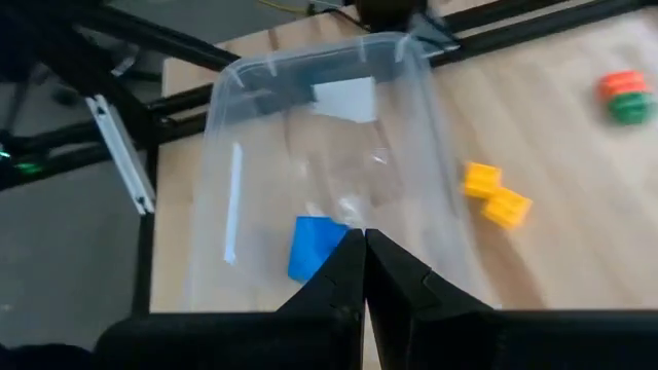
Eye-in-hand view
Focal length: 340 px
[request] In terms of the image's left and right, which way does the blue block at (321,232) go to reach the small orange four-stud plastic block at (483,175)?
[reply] right
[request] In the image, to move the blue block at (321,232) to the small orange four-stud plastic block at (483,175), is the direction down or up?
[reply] up
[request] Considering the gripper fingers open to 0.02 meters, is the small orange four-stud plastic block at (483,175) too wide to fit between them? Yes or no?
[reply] yes
